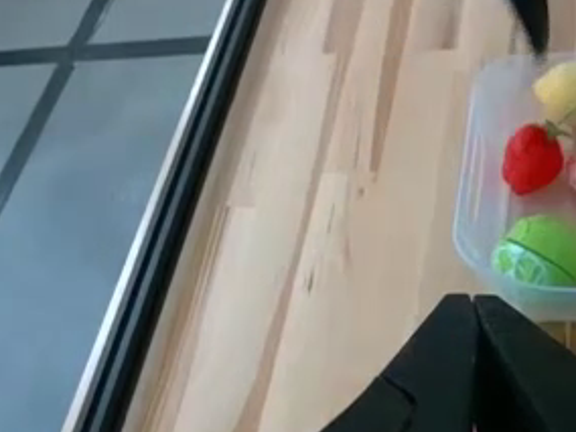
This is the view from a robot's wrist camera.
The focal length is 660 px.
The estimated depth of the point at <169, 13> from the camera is 2098 millimeters.
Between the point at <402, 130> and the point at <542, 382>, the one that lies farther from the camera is the point at <402, 130>.
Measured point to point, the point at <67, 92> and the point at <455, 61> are 1780 millimeters apart.
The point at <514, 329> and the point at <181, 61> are 1948 millimeters apart.
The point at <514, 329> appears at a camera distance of 85 millimeters.
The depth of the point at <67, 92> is 2076 millimeters.
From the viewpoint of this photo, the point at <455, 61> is 480 millimeters away.
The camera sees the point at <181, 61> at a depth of 1954 millimeters.
